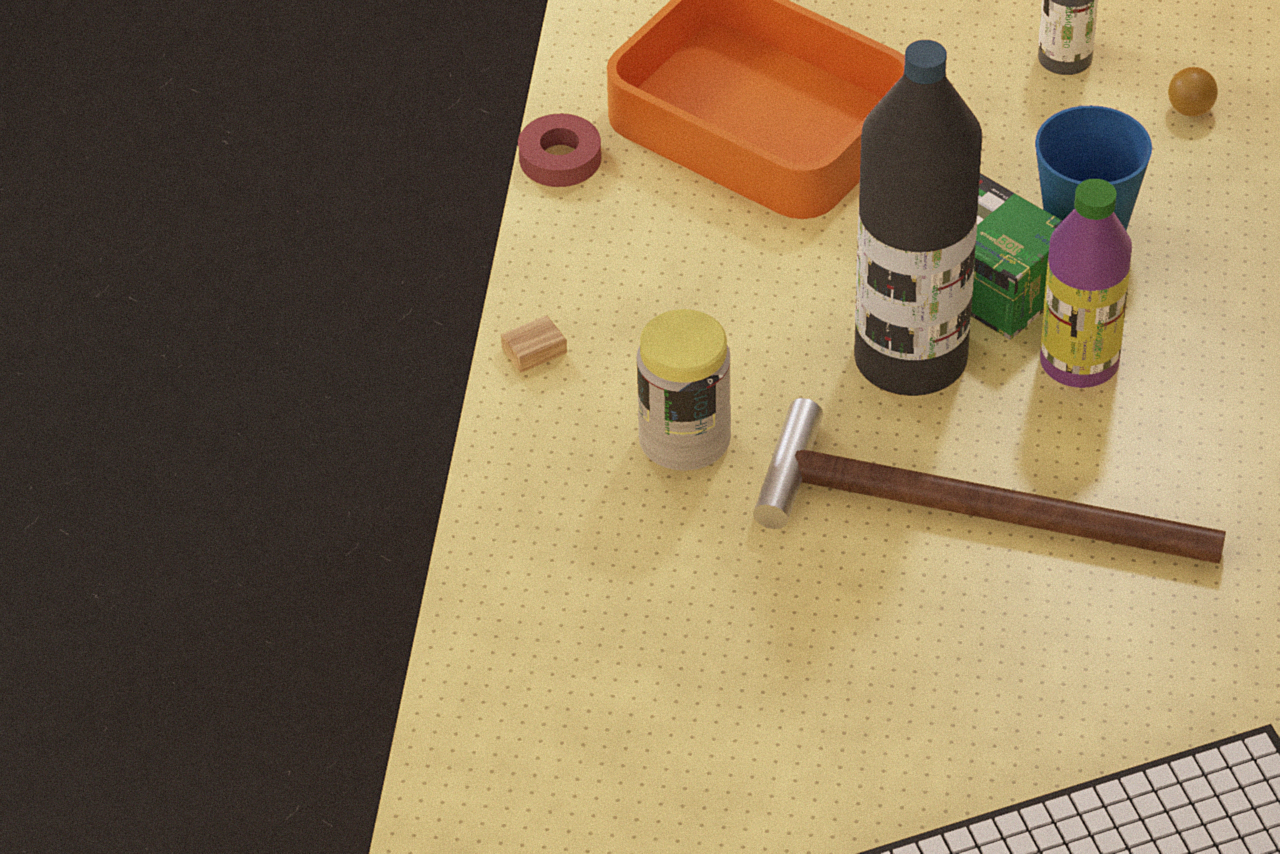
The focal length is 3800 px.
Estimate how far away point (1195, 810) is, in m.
2.617
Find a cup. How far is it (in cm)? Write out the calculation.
Pixel: (1091, 154)
Edges: (1036, 156), (1144, 173)
Apparent size = √((1144 − 1036)² + (173 − 156)²) = 109 px
True size ≈ 8.6 cm
Distance from the camera = focal length × true size ÷ apparent size = 3800 × 8.6 ÷ 109 = 299.8 cm
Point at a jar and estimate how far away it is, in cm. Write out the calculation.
Pixel: (684, 390)
Edges: (683, 309), (683, 469)
Apparent size = 469 − 309 = 160 px
True size ≈ 12.3 cm
Distance from the camera = focal length × true size ÷ apparent size = 3800 × 12.3 ÷ 160 = 292.1 cm
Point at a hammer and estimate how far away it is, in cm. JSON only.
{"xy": [959, 496], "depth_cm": 280.3}
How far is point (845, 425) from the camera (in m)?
2.883
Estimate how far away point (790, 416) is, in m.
2.858
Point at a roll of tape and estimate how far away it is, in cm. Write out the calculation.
Pixel: (555, 135)
Edges: (518, 150), (600, 150)
Apparent size = 600 − 518 = 82 px
True size ≈ 6.6 cm
Distance from the camera = focal length × true size ÷ apparent size = 3800 × 6.6 ÷ 82 = 305.9 cm
